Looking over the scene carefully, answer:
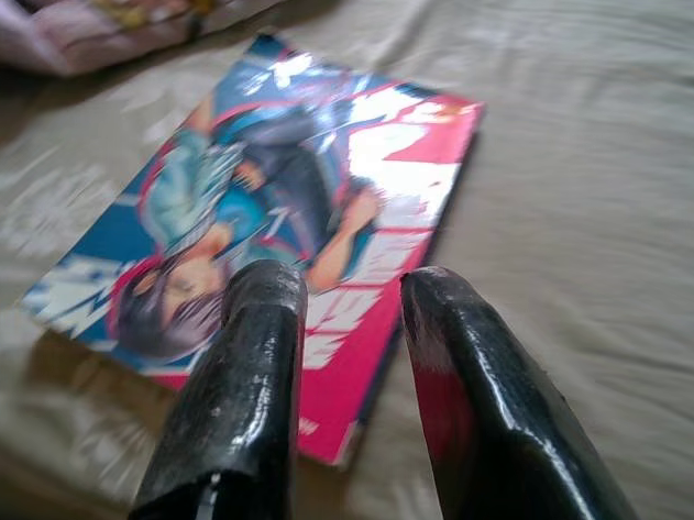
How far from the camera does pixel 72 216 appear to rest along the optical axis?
0.228 meters

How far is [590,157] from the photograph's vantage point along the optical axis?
256 mm

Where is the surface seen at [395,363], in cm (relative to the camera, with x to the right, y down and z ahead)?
(2.1, 4.6, 19.5)

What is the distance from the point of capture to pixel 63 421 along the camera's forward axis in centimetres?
19.3

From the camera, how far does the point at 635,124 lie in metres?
0.270

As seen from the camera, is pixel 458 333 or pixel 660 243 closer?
pixel 458 333

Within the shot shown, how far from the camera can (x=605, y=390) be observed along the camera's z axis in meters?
0.191

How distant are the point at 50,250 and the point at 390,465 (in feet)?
0.633

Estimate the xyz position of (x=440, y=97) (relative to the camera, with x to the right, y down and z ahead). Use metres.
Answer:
(0.055, -0.096, 0.258)

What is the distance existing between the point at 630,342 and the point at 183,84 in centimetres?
28.4

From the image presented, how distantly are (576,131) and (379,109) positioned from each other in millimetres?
122

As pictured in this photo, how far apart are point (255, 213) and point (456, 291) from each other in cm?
15.6

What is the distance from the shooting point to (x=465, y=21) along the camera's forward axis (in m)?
0.311

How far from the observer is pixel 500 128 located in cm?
26.4

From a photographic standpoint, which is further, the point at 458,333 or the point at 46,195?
the point at 46,195

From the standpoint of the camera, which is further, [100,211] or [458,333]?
[100,211]

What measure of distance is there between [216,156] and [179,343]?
10.2 centimetres

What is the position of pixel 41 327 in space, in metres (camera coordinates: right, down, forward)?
(-0.141, 0.031, 0.201)

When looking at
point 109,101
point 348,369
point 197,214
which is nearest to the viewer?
point 348,369

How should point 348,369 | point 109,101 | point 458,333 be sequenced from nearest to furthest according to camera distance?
point 458,333
point 348,369
point 109,101

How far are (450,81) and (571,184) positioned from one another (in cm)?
10.0

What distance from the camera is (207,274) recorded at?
7.99 inches

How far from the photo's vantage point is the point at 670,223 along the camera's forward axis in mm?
234
